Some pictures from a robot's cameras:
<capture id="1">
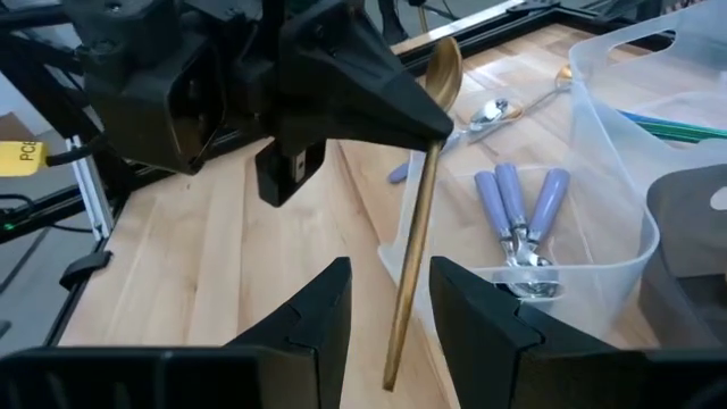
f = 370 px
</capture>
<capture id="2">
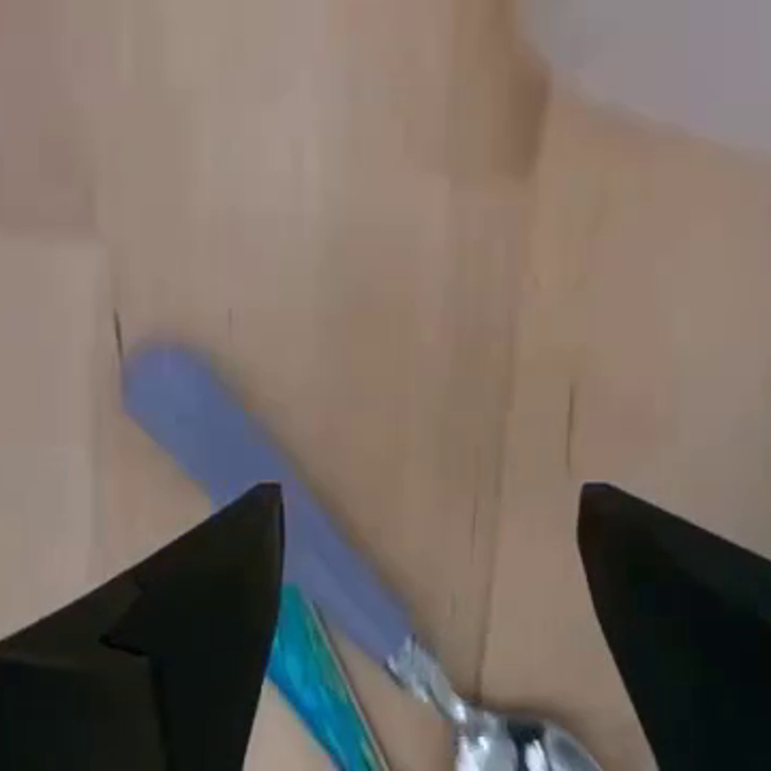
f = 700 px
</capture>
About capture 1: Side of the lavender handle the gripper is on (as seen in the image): left
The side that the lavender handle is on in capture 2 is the left.
